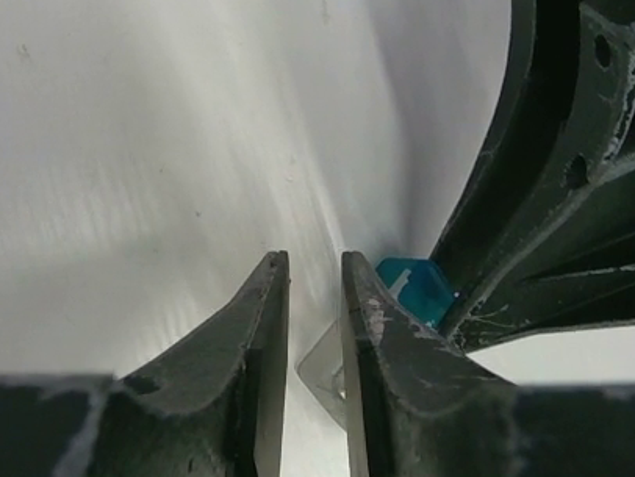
Of the point at (102,72) and the point at (454,232), which one is farther from the camera?
[1] the point at (454,232)
[2] the point at (102,72)
=> 1
Could you figure out which of the point at (415,169) and the point at (290,416) is farther away?
[1] the point at (290,416)
[2] the point at (415,169)
=> 2
Distance, the point at (197,130) to the point at (415,169)?
[1] 189 mm
[2] 90 mm
[3] 43 mm
[4] 393 mm
=> 2
What's the camera depth reading for the point at (277,113)?
[1] 683 mm
[2] 194 mm
[3] 449 mm
[4] 295 mm
=> 2
How long would a straight line from the point at (277,113) to the point at (182,57) be?
[1] 54 mm
[2] 36 mm
[3] 81 mm
=> 2
Calculate the distance from the point at (454,232) to the point at (290,416).
[1] 50 mm
[2] 81 mm
[3] 31 mm
[4] 130 mm
=> 2
Let me know the depth of the point at (182,57).
[1] 99 mm
[2] 56 mm
[3] 174 mm
=> 3
